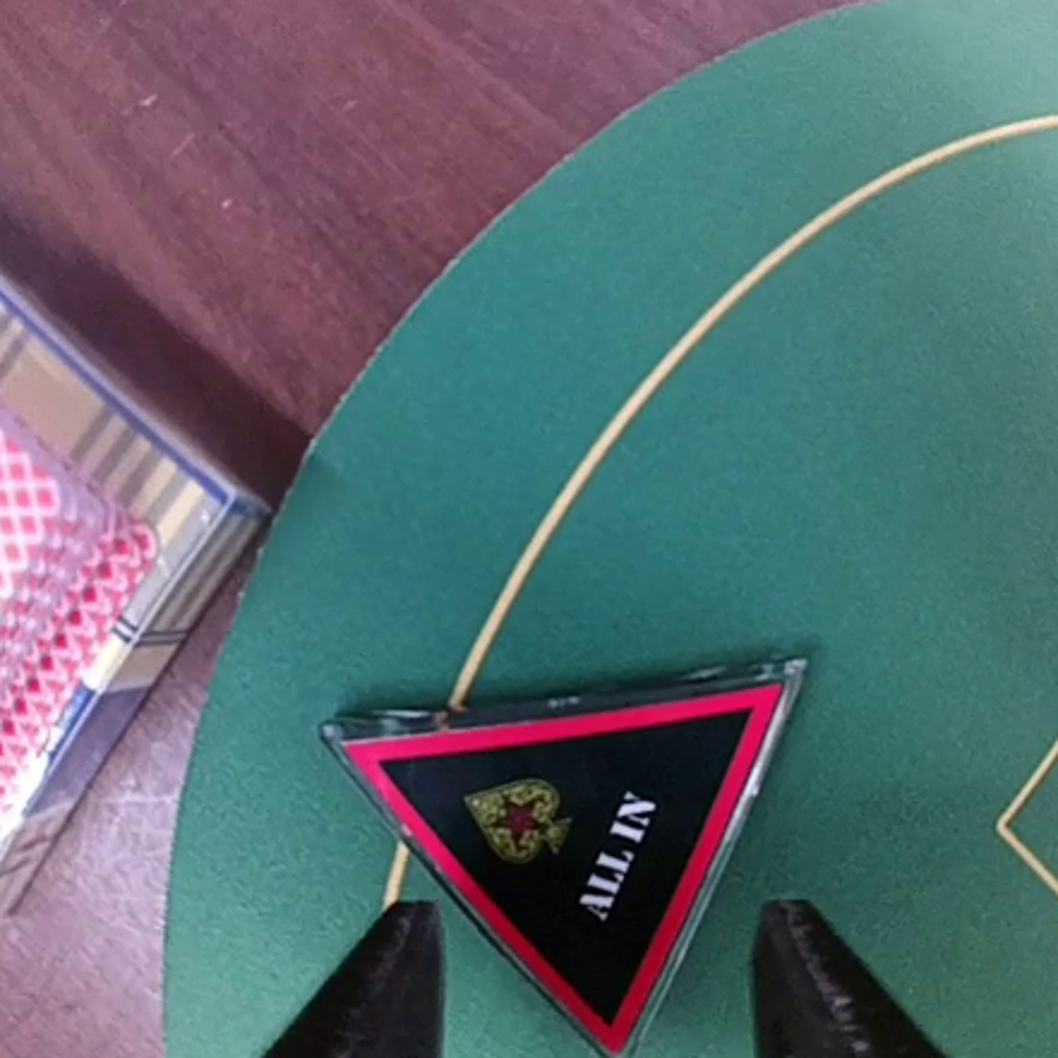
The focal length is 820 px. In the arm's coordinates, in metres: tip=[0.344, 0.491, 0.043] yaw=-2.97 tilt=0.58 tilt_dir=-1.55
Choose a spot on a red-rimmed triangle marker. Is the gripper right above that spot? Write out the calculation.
Red-rimmed triangle marker: pixel (576, 821)
Going straight down, the gripper lands at: (590, 916)
Offset right in the picture ≈ -0.002 m
Offset up in the picture ≈ 0.014 m
Picture right, in the arm's axes = (cos(yaw), sin(yaw)) = (cos(-2.97), sin(-2.97)) = (-0.985, -0.171)
Picture up, in the arm's axes = (-sin(yaw), cos(yaw)) = (0.171, -0.985)
Move = offset right · picture right + offset up · picture up = -0.002 · (-0.985, -0.171) + 0.014 · (0.171, -0.985) = (0.004, -0.013) m
Target = tip + move = (0.344, 0.491) + (0.004, -0.013) = (0.348, 0.478) m
Distance to move = √(0.004² + (-0.013)²) = 0.014 m
Lined up (within 0.02 m)? 0.014 < 0.02, so yes
